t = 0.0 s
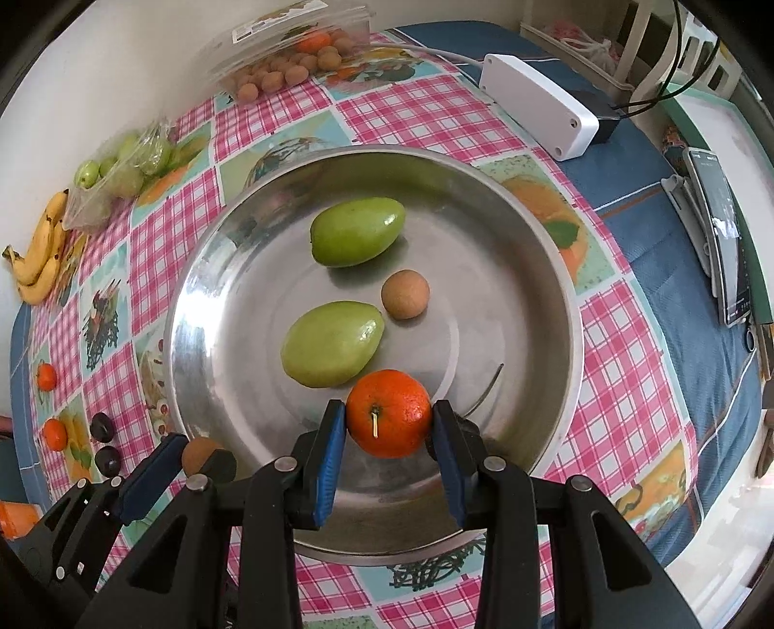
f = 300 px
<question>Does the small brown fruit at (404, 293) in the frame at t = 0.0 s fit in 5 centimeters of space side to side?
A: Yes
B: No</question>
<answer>A: Yes</answer>
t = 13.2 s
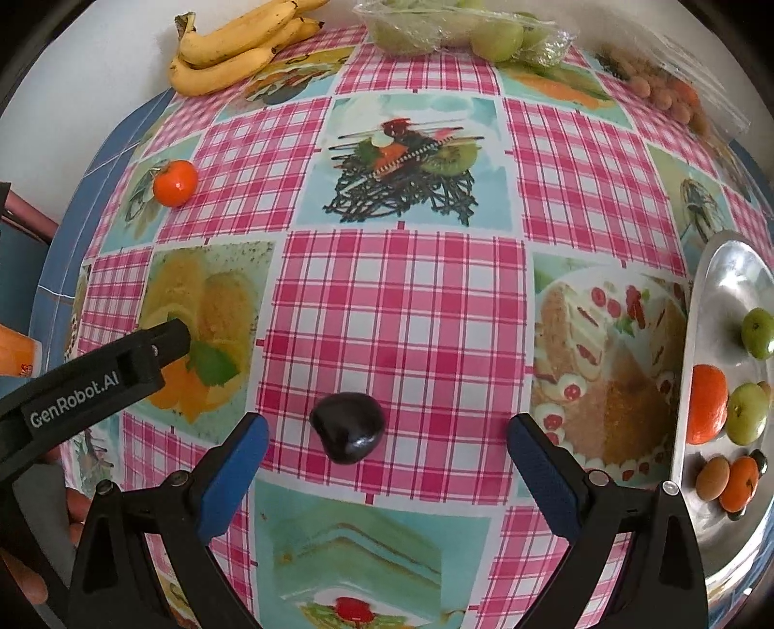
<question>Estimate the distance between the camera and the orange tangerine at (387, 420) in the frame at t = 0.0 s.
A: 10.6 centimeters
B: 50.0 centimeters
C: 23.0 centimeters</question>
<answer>A: 10.6 centimeters</answer>
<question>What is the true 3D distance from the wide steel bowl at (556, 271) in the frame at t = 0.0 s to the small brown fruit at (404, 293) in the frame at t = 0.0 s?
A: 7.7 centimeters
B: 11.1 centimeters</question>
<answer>A: 7.7 centimeters</answer>
